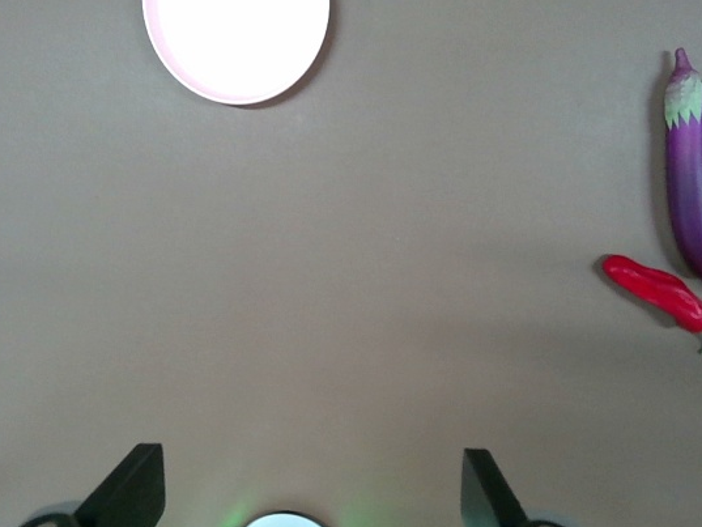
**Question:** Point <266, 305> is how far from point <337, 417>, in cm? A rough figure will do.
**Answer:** 18cm

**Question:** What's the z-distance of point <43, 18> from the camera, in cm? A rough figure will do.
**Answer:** 58cm

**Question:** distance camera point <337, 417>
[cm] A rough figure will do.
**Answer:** 66cm

